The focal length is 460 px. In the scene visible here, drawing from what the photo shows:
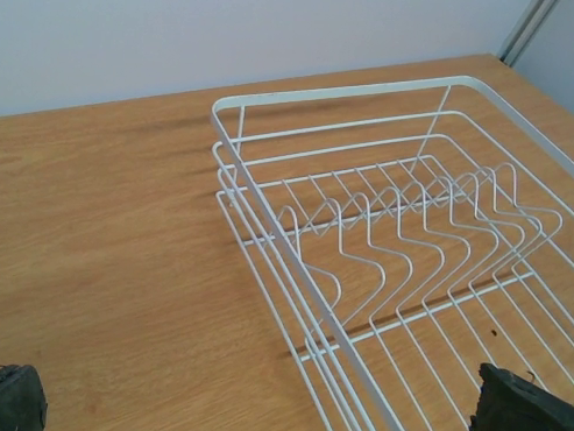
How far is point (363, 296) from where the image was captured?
414 mm

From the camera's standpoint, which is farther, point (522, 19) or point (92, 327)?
point (522, 19)

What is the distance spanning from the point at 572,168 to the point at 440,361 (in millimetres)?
212

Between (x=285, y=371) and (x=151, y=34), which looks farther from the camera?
(x=151, y=34)

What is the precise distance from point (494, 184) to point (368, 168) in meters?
0.149

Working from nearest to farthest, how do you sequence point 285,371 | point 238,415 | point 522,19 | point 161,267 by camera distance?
point 238,415 → point 285,371 → point 161,267 → point 522,19

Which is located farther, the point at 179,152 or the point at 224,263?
the point at 179,152

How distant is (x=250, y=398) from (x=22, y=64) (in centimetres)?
38.2

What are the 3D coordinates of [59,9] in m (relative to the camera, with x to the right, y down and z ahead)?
(-0.213, -0.193, 0.416)

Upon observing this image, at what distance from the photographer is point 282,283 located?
0.384 metres

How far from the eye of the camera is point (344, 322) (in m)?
0.389

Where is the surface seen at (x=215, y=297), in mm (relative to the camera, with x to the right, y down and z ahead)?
(-59, 68, 374)

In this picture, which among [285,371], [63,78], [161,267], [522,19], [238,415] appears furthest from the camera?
[522,19]

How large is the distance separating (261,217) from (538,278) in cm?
29.3

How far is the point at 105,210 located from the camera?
1.328 ft

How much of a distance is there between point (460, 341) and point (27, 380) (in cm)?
38.9

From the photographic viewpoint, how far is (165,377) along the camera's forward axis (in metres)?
0.318

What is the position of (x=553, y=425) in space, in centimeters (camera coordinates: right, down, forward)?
(4.0, 3.2, 7.1)

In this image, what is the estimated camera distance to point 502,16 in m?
0.796

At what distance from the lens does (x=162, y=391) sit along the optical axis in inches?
12.27

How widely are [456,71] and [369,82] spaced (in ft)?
0.608

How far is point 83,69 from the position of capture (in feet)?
1.544

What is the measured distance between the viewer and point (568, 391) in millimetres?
400
